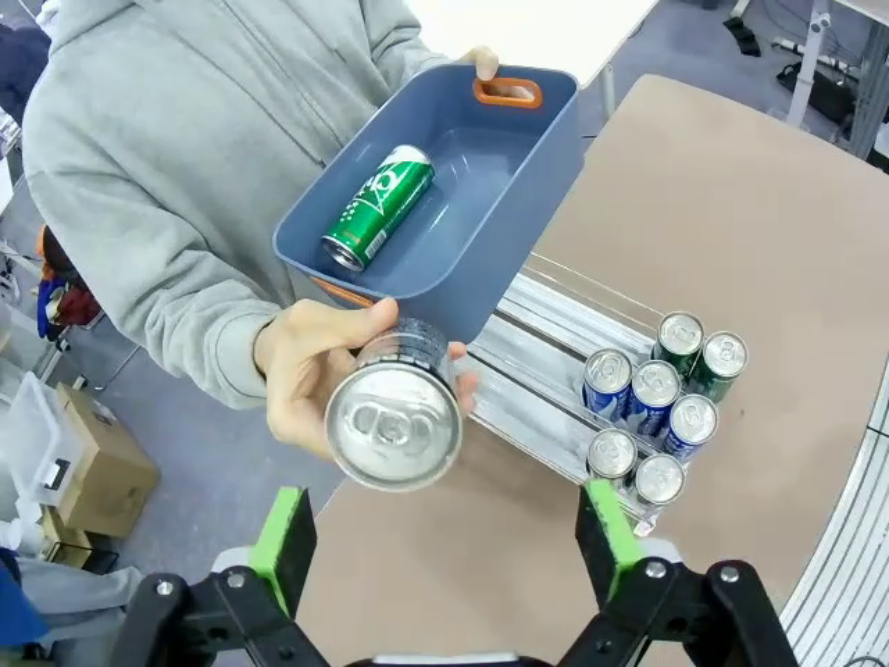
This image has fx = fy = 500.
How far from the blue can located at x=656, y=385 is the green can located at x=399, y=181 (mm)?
Straight line: 333 mm.

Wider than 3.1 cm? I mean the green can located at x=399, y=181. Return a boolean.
True

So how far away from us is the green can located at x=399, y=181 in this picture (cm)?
Its depth is about 48.1 cm.

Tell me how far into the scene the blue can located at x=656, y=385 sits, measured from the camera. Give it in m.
It's roughly 0.483 m from the lens.

